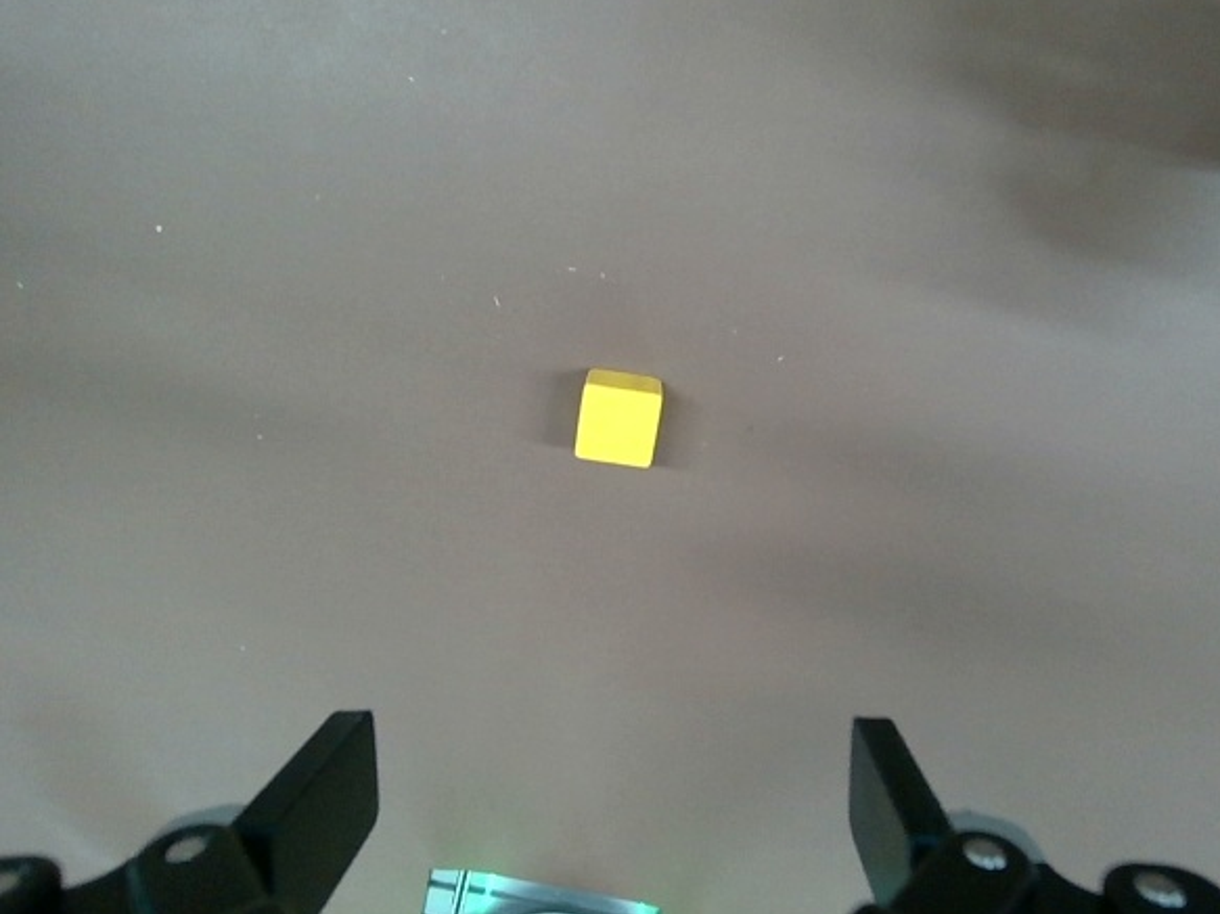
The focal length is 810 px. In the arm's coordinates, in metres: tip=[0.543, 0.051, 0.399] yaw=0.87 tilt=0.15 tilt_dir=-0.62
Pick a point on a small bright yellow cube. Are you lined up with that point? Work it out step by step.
Small bright yellow cube: pixel (620, 402)
Where the gripper would land: (644, 386)
Error right in the picture ≈ -0.015 m
Error up in the picture ≈ -0.009 m
Picture right, in the arm's axes = (cos(yaw), sin(yaw)) = (cos(0.87), sin(0.87)) = (0.645, 0.764)
Picture up, in the arm's axes = (-sin(yaw), cos(yaw)) = (-0.764, 0.645)
Move = error right × picture right + error up × picture up = -0.015 × (0.645, 0.764) + (-0.009) × (-0.764, 0.645) = (-0.003, -0.017) m
Goal = tip + move = (0.543, 0.051) + (-0.003, -0.017) = (0.540, 0.034) m
Distance to move = √((-0.003)² + (-0.017)²) = 0.017 m
Lined up (within 0.02 m)? 0.017 < 0.02, so yes
